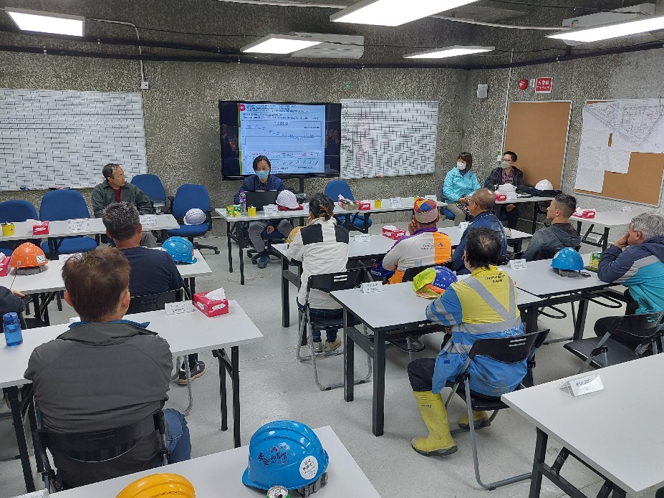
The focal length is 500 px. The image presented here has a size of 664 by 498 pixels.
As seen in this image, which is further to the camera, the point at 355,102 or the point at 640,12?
the point at 355,102

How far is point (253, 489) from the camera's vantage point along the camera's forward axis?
1.52m

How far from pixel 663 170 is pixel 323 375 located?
17.7ft

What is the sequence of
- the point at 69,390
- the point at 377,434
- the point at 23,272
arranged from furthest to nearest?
the point at 23,272, the point at 377,434, the point at 69,390

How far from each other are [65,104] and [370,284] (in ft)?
18.2

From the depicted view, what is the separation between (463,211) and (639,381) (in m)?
5.16

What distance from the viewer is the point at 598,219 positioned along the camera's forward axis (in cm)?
611

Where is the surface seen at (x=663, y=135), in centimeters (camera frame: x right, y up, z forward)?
(419, 143, 635)

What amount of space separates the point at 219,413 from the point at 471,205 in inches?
102

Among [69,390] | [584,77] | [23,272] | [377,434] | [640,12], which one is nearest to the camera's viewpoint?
[69,390]

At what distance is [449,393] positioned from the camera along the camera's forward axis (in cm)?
320

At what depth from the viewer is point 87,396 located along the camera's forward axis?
63.9 inches

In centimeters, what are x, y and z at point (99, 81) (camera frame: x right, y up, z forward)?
(-315, 228, 685)

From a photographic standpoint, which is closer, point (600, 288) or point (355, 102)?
point (600, 288)

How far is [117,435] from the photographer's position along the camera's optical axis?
1.66m

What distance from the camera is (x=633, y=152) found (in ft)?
22.0

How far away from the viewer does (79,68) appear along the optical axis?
6723mm

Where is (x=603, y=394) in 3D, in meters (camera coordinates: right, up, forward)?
(1.13, -0.61, 2.07)

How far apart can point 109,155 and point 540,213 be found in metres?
6.67

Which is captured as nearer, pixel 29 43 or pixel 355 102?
pixel 29 43

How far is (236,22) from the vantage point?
7406 mm

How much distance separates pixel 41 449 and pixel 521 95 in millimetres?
8403

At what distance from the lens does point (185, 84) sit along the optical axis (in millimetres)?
7324
